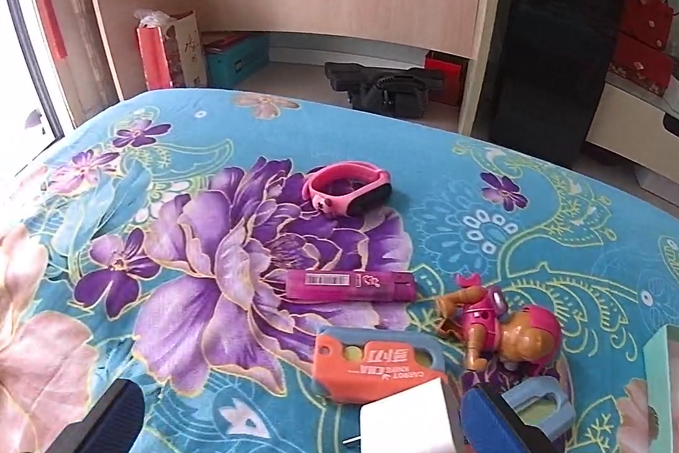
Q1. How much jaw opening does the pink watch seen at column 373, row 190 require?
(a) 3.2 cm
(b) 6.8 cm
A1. b

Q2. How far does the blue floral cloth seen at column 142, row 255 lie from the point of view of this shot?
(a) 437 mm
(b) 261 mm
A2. b

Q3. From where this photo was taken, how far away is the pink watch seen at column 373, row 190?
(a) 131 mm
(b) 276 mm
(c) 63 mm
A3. b

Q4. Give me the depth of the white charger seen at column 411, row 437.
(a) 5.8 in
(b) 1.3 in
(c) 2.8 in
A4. a

